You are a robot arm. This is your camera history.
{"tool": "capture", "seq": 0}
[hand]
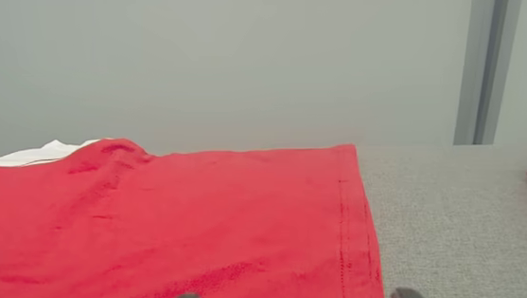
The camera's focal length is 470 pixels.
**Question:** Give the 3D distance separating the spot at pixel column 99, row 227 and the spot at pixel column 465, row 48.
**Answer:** 0.602 m

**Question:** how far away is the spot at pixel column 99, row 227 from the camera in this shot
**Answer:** 0.335 m

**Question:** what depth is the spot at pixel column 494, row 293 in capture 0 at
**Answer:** 0.245 m

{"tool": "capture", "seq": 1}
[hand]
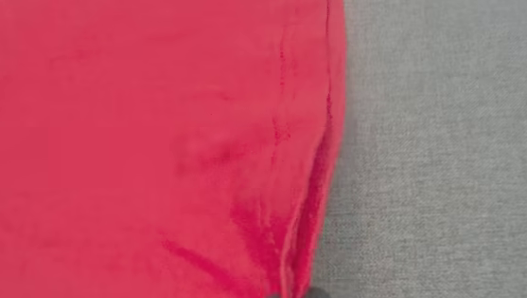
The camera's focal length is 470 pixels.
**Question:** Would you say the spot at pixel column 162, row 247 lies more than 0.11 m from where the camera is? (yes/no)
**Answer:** yes

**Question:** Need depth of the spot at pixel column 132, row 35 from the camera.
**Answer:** 0.219 m

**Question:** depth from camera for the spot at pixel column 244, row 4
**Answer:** 0.214 m

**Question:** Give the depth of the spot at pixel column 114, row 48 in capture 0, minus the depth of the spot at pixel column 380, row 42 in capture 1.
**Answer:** 0.616 m

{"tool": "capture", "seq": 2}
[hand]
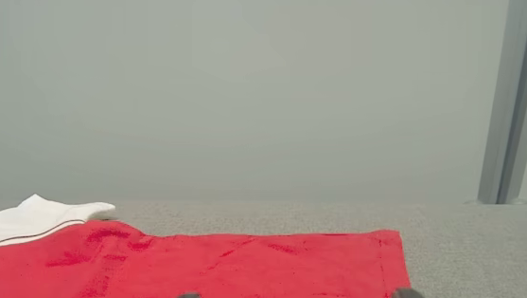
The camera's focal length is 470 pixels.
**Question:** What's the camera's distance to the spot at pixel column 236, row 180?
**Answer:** 0.799 m

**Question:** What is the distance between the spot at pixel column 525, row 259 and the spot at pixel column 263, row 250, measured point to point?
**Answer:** 0.196 m

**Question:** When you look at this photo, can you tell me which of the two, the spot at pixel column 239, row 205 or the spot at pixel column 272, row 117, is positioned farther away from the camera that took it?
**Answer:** the spot at pixel column 272, row 117

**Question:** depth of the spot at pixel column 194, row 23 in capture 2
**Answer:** 0.733 m

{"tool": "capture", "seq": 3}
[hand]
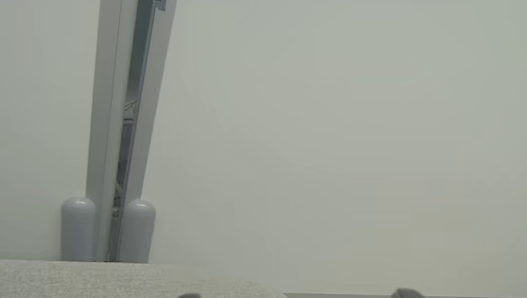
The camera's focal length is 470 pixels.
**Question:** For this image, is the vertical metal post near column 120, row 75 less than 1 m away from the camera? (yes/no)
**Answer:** yes

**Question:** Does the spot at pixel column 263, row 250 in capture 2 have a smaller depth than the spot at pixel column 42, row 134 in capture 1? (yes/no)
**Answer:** no

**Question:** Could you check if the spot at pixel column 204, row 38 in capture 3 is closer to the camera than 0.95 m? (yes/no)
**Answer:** yes

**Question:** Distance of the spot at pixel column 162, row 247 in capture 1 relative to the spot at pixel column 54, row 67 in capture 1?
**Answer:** 0.107 m

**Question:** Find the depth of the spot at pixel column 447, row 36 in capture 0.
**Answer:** 0.722 m

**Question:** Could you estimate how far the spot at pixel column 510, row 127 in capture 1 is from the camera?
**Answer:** 0.157 m

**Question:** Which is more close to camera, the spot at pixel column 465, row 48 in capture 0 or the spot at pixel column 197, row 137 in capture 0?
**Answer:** the spot at pixel column 465, row 48 in capture 0

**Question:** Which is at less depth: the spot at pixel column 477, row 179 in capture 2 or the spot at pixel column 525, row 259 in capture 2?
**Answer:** the spot at pixel column 525, row 259 in capture 2

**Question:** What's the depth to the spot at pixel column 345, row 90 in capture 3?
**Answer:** 0.597 m

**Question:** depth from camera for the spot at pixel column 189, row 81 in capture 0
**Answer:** 0.807 m

